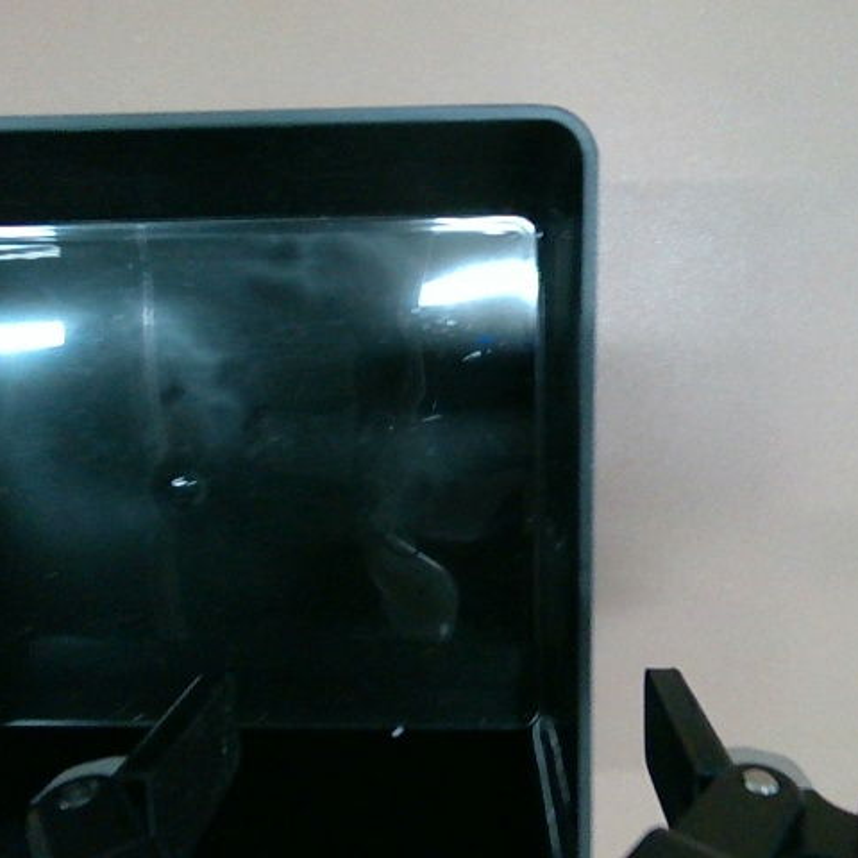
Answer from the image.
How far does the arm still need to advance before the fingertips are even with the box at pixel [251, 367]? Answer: 13.8 cm
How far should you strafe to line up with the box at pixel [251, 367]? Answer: 8.7 cm to the left
